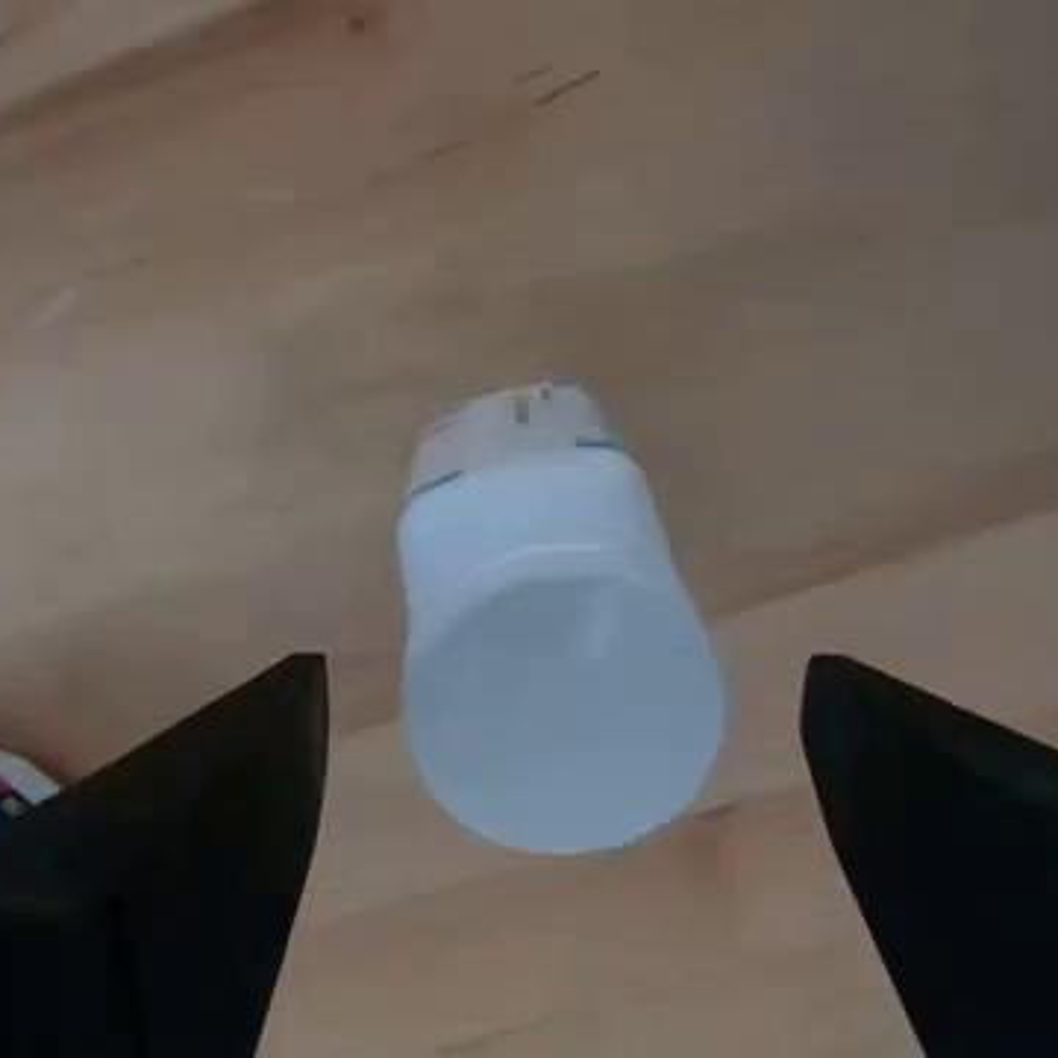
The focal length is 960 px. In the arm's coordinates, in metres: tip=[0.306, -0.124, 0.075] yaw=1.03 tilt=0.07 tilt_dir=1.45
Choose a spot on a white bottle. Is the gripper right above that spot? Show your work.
White bottle: pixel (562, 677)
Spot straight below the gripper: (574, 697)
Error right in the image ≈ -0.002 m
Error up in the image ≈ 0.003 m
Image right, in the arm's axes = (cos(yaw), sin(yaw)) = (cos(1.03), sin(1.03)) = (0.515, 0.857)
Image up, in the arm's axes = (-sin(yaw), cos(yaw)) = (-0.857, 0.515)
Move = error right * image right + error up * image up = -0.002 * (0.515, 0.857) + 0.003 * (-0.857, 0.515) = (-0.004, 0.000) m
Target = tip + move = (0.306, -0.124) + (-0.004, 0.000) = (0.302, -0.124) m
Distance to move = sqrt((-0.004)^2 + 0.000^2) = 0.004 m
Lined up (within 0.02 m)? 0.004 < 0.02, so yes
